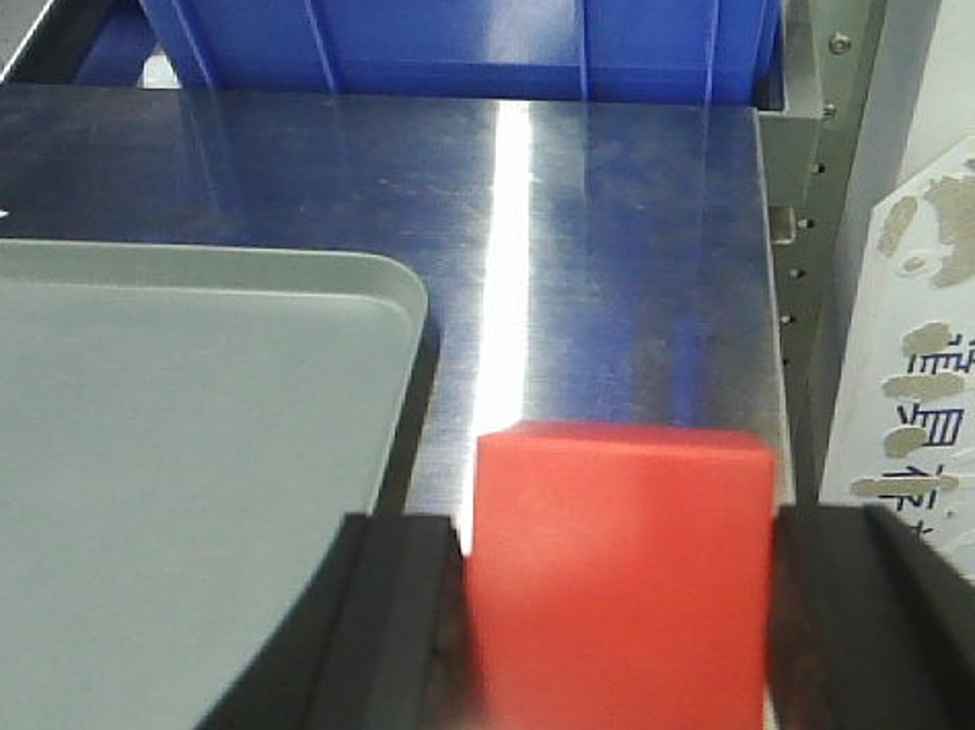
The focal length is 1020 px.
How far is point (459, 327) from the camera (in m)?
0.42
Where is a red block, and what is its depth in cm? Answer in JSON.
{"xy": [620, 558], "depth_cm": 10.8}
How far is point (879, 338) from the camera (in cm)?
90.9
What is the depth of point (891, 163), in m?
0.82
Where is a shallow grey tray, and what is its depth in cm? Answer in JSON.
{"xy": [175, 414], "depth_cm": 37.1}
